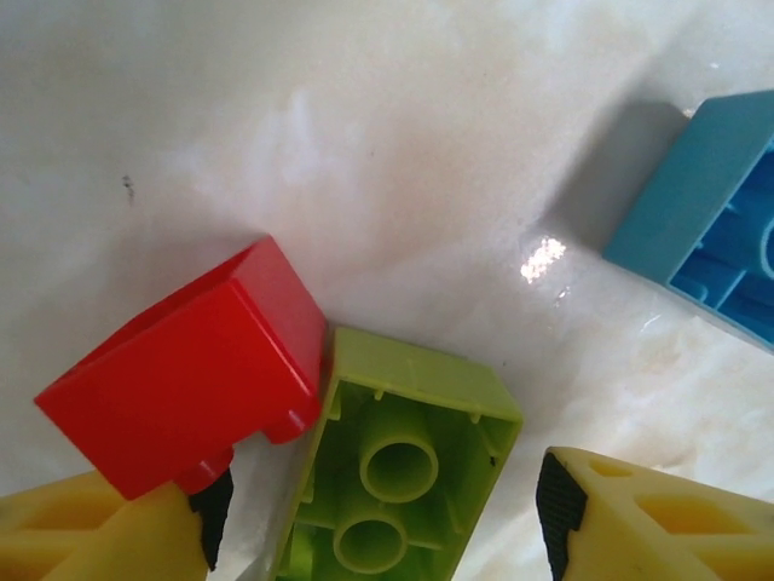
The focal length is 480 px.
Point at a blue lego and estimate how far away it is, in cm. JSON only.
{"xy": [694, 235], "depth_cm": 7.0}
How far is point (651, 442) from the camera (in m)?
0.107
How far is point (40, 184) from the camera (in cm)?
8.2
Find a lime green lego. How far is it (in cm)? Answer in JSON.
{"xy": [417, 429], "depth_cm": 8.1}
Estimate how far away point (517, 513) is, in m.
0.110
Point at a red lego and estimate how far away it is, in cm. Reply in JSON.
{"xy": [215, 366], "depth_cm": 6.1}
